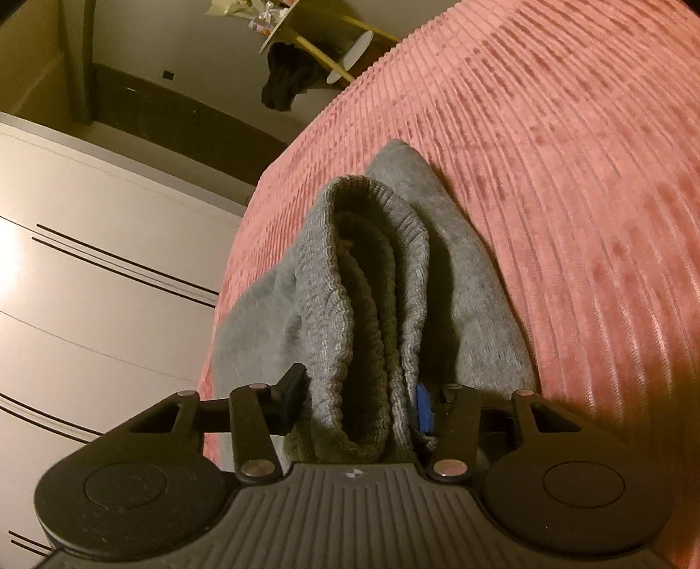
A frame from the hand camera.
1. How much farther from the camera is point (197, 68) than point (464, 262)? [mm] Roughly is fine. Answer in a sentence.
Compared with point (464, 262), point (197, 68) is farther from the lens by 1557 millimeters.
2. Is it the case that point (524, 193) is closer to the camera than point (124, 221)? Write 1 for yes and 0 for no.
1
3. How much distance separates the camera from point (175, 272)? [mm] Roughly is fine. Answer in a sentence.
Measured from the camera, point (175, 272) is 1310 millimeters away.
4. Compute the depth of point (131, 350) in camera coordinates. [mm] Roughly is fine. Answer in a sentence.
Along the camera's viewing axis, point (131, 350) is 1141 millimeters out.
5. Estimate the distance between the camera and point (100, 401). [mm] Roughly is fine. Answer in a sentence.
From the lens, point (100, 401) is about 1021 millimeters away.
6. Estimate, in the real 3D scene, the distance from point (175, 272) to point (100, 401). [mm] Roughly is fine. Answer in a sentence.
The distance separating point (175, 272) and point (100, 401) is roughly 684 millimeters.
